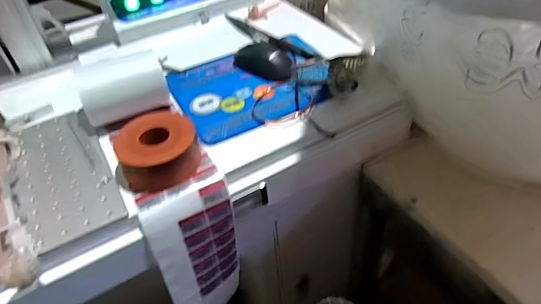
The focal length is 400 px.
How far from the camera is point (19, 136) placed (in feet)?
1.899

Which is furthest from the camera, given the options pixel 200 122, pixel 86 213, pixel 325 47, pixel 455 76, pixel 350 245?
pixel 350 245

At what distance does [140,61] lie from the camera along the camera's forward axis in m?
0.588

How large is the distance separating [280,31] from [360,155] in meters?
0.308

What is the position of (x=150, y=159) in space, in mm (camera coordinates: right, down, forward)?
(-142, 9, 475)

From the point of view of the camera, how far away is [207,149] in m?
0.531

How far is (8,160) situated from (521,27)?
1.926 ft

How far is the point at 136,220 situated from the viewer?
466mm

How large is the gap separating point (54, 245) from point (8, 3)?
43.7cm

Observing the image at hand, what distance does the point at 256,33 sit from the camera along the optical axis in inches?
29.44

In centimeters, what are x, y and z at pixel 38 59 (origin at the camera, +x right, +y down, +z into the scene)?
(-40.8, -16.2, 70.3)

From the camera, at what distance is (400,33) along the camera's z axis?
450 millimetres

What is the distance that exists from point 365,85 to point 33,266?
498 millimetres

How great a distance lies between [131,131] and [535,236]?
55.8cm

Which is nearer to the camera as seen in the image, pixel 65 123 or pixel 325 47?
pixel 65 123

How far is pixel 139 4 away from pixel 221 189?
475mm

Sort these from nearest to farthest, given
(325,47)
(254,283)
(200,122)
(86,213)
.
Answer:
(86,213)
(200,122)
(325,47)
(254,283)

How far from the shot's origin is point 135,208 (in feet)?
1.535

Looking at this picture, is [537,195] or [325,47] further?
[325,47]

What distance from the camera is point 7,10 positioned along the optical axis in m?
0.643

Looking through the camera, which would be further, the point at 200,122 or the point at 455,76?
the point at 200,122

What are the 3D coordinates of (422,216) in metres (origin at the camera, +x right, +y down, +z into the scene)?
(0.219, 0.093, 0.578)

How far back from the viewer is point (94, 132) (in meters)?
0.562
